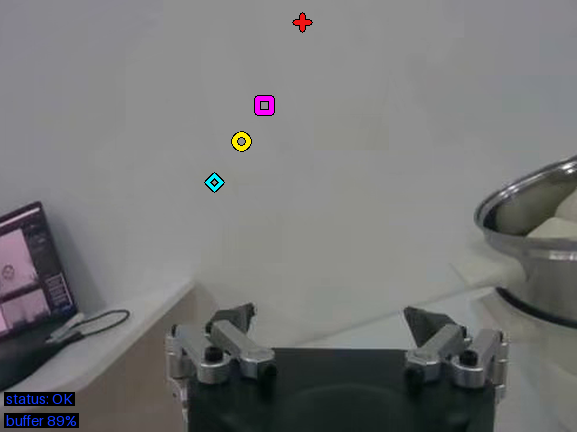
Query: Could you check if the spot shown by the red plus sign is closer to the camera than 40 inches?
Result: yes
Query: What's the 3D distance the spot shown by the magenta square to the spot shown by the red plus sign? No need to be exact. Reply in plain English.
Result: Taking depth into account, the spot shown by the magenta square and the spot shown by the red plus sign are 6 inches apart.
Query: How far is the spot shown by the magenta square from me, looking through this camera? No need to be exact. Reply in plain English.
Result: The camera sees the spot shown by the magenta square at a depth of 28 inches.
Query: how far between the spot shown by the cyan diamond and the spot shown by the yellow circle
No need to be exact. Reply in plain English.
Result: The estimated distance from the spot shown by the yellow circle to the spot shown by the cyan diamond is 4 inches.
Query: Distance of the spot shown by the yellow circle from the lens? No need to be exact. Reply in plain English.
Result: The spot shown by the yellow circle sits 29 inches from the camera.
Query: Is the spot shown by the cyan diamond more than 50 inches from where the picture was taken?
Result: no
